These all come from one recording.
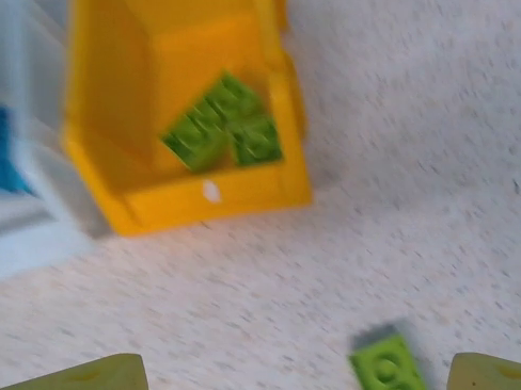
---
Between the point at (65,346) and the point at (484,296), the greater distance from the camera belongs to the point at (65,346).
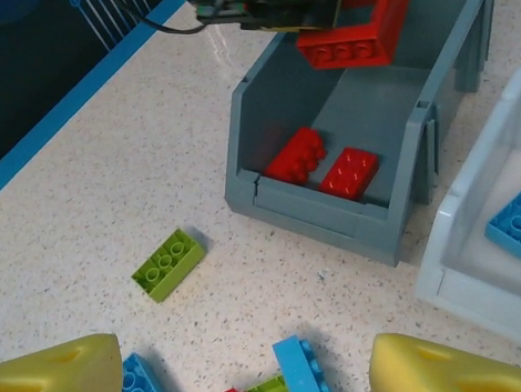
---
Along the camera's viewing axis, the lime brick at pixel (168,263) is 0.40 meters out.
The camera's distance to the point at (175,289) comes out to 0.40 meters.
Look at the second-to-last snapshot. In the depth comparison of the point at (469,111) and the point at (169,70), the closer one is the point at (469,111).
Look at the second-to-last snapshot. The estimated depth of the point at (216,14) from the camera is 0.32 meters.
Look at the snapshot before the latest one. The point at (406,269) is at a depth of 0.23 meters.
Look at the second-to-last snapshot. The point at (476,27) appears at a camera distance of 0.27 meters.
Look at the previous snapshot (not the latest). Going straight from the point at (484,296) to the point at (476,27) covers 0.18 meters.
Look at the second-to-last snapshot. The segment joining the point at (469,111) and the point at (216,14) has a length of 0.19 meters.
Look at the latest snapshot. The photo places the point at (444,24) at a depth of 0.41 meters.
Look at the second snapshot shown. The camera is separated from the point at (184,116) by 0.54 meters.
